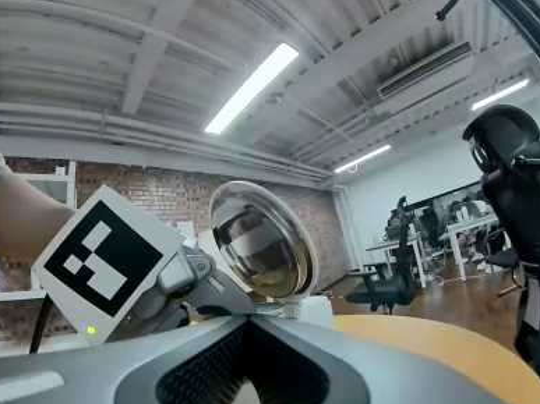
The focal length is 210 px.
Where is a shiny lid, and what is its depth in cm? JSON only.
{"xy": [261, 236], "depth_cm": 17.6}
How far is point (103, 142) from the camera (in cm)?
211.5
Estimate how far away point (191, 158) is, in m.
2.873
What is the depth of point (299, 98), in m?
2.340
